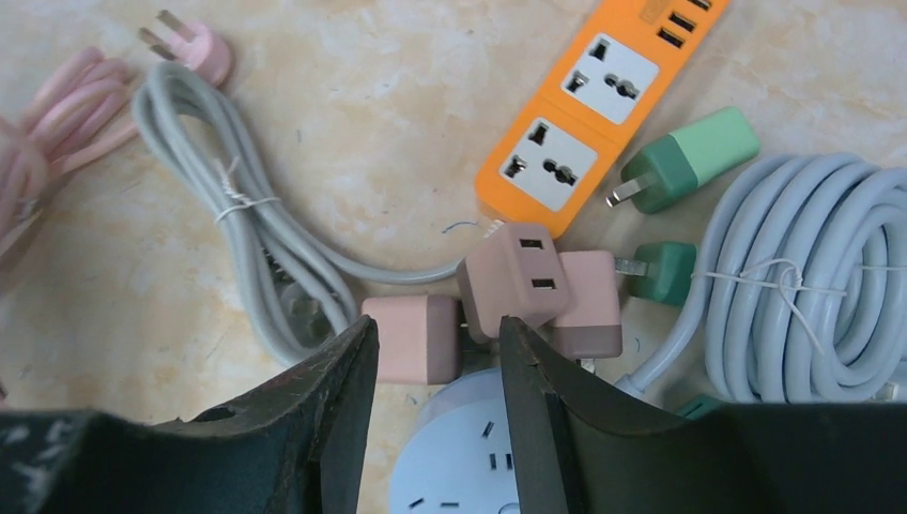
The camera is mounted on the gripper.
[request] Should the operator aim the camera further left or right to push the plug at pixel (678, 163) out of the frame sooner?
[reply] left
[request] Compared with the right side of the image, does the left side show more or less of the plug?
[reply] less
